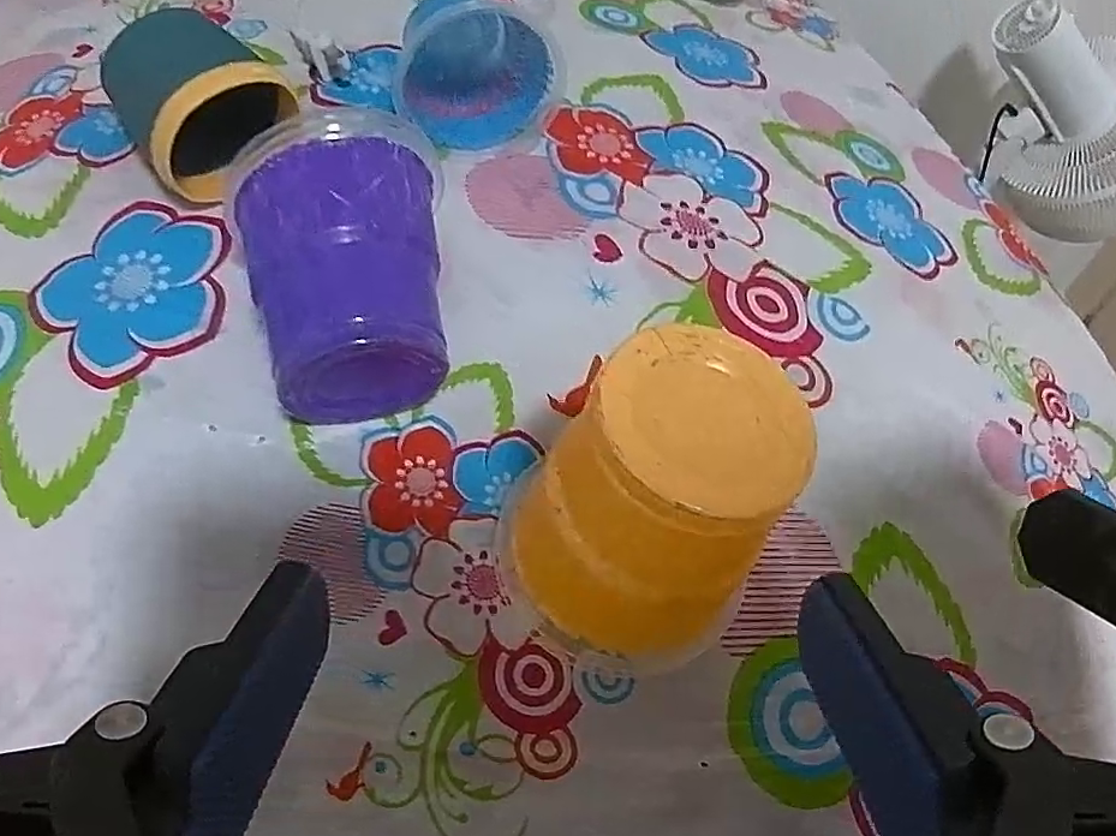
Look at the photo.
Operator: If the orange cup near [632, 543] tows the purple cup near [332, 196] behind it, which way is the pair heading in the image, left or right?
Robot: Right.
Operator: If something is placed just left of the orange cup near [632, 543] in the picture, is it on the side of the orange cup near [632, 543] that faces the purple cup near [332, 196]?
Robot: Yes.
